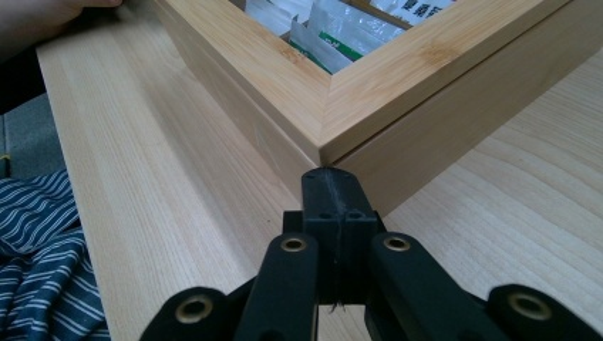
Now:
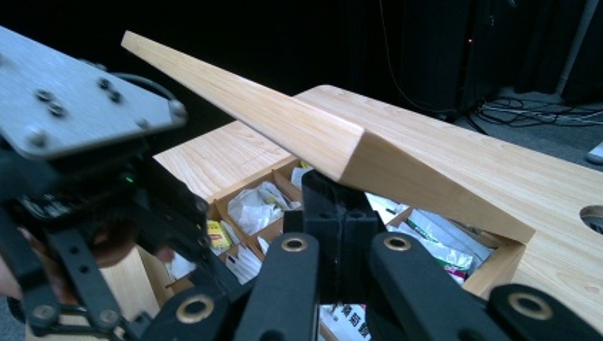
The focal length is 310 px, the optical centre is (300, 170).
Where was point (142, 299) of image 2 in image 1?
[166, 80]
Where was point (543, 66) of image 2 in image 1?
out of view
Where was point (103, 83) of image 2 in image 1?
moved
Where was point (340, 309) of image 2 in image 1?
[412, 15]
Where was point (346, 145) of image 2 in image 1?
moved
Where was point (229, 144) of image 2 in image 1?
out of view
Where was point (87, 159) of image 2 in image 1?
out of view
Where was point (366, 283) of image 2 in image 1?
on the gripper
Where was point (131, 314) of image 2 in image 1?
[156, 93]
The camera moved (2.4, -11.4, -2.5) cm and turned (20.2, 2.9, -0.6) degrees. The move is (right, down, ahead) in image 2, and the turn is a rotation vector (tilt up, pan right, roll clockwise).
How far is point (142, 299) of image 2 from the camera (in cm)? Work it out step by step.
Match in image 1: (166, 80)
Lens distortion: small
Without the rotation = (166, 80) rotated by (-20.2, -2.9, 0.6) degrees = (153, 190)
Parallax in y = 190 - 299 = -109 px
Pixels from centre = 190 - 170 = 20 px
Depth = (focal length * move down - pixels from centre * move ahead) / parallax = (310 * (-11.4) - 20 * (-2.5)) / (-109) = (-3534 - (-50)) / (-109) = -3484 / (-109) = 32.0 cm
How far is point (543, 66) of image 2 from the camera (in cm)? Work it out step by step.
Match in image 1: out of view, so can't triangulate
Estimated depth: about 193.4 cm
